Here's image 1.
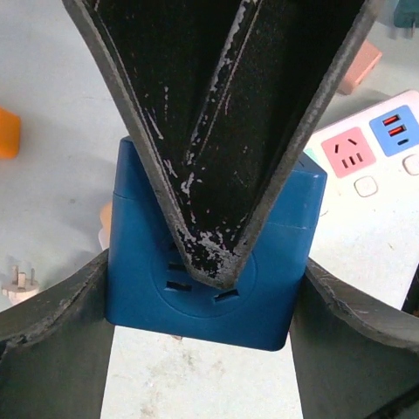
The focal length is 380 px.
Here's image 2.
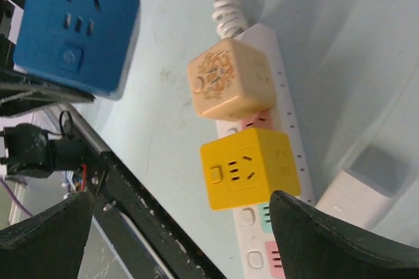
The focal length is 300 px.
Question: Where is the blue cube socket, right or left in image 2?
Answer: left

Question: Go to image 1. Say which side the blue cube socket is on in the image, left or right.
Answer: right

